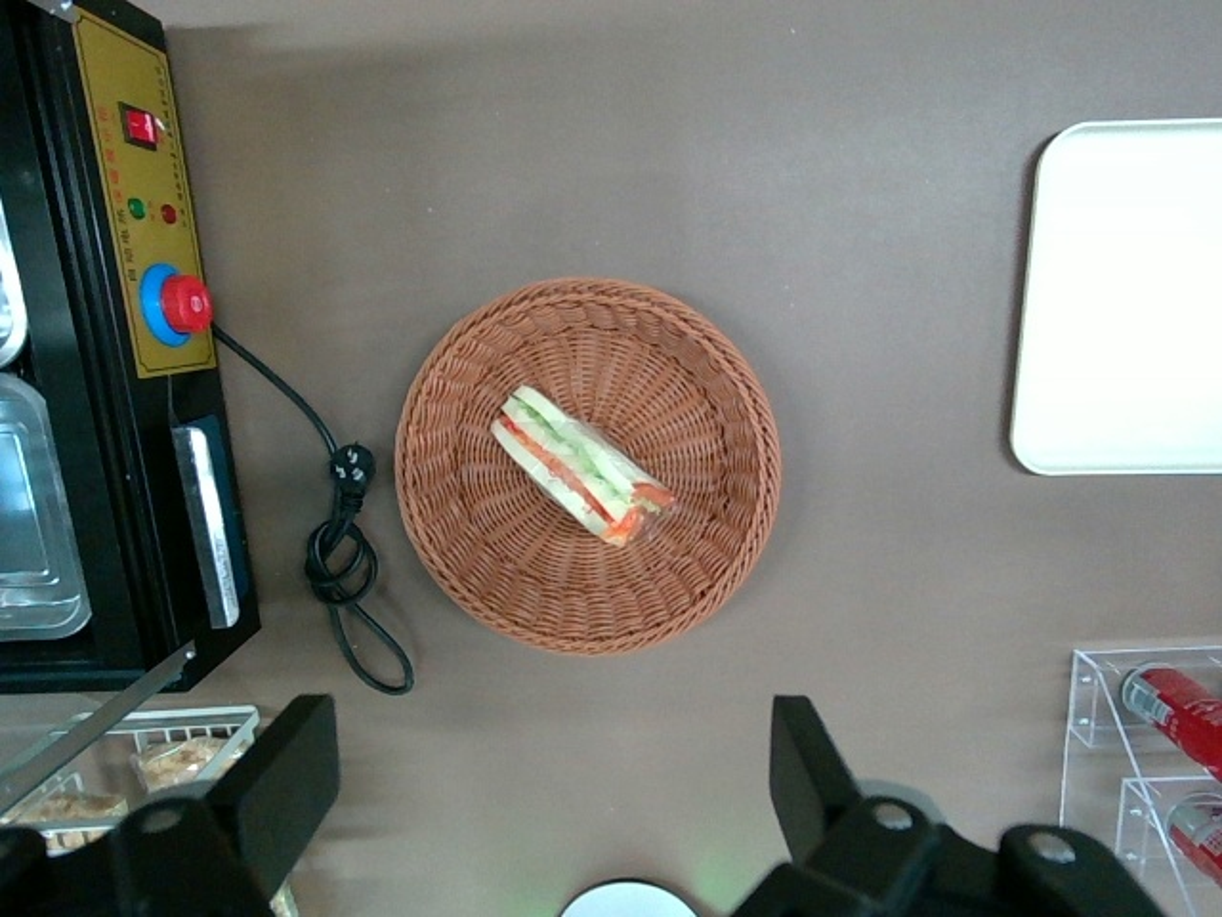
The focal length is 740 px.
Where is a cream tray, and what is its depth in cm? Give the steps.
Pixel: (1125, 295)
Edge pixels: (1115, 121), (1115, 474)
Size in the image = 474 - 121 = 353 px
Actual size ≈ 26.9 cm
Distance from the camera = focal length * actual size / size in the image = 740 * 26.9 / 353 = 56.4 cm
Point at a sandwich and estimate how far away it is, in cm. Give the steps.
Pixel: (579, 467)
Edge pixels: (552, 497), (600, 438)
Size in the image = sqrt((600 - 552)^2 + (497 - 438)^2) = 76 px
Actual size ≈ 5.4 cm
Distance from the camera = focal length * actual size / size in the image = 740 * 5.4 / 76 = 52.6 cm
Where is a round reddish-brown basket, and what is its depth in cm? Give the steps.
Pixel: (459, 514)
Edge pixels: (396, 467), (779, 467)
Size in the image = 779 - 396 = 383 px
Actual size ≈ 29.0 cm
Distance from the camera = focal length * actual size / size in the image = 740 * 29.0 / 383 = 56.0 cm
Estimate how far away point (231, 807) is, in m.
0.112
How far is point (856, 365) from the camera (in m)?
0.591
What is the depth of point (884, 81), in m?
0.544
